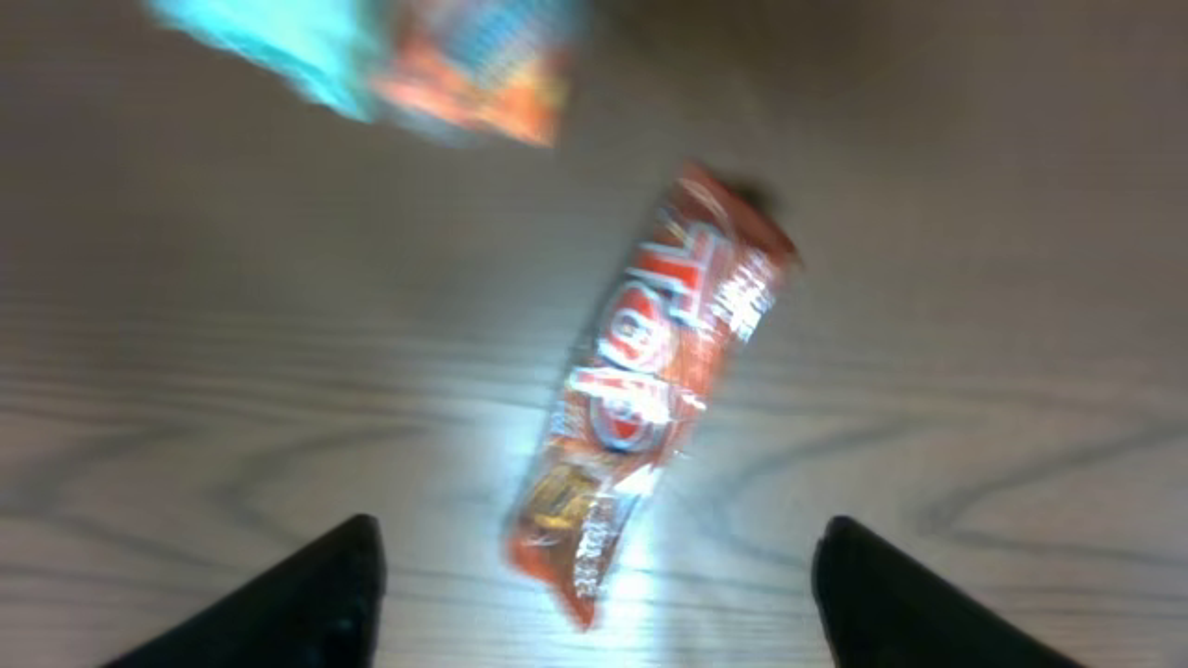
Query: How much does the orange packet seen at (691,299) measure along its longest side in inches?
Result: 6.7 inches
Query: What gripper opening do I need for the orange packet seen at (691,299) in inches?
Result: 2.0 inches
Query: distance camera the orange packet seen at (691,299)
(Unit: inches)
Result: 8.2 inches
